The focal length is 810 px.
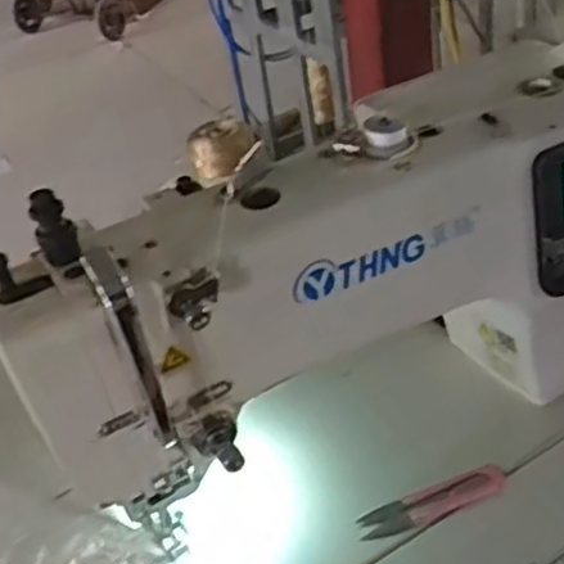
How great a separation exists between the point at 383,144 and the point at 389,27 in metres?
0.722

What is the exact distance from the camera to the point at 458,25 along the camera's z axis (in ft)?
3.770

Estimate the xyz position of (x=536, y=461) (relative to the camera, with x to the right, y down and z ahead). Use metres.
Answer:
(0.189, 0.134, 0.589)

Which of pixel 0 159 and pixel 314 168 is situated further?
pixel 0 159

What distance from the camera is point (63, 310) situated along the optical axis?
38.9 cm

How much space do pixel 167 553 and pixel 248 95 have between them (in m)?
1.813

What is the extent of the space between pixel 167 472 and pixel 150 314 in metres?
0.109

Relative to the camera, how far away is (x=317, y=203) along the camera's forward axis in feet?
1.509

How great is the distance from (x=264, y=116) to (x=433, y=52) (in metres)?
1.106

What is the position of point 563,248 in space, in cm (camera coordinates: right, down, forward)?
(17.4, -2.1, 48.5)

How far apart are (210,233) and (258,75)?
1773 millimetres

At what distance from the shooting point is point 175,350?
1.361ft

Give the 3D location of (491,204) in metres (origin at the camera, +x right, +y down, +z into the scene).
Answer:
(0.122, -0.045, 0.460)

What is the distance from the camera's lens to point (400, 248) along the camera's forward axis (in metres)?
0.448

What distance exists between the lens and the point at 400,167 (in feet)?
1.473

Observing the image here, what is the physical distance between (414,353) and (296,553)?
177 millimetres

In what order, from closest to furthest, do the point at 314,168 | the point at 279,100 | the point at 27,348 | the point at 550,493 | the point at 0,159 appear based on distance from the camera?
the point at 27,348
the point at 314,168
the point at 550,493
the point at 279,100
the point at 0,159

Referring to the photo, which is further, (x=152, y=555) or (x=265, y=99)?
(x=265, y=99)

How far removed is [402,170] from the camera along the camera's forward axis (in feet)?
1.472

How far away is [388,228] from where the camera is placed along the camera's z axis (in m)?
0.461

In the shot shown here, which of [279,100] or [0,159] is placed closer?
[279,100]

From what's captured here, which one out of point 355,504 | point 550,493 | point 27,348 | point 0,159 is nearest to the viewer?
point 27,348

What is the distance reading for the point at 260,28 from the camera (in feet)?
6.574
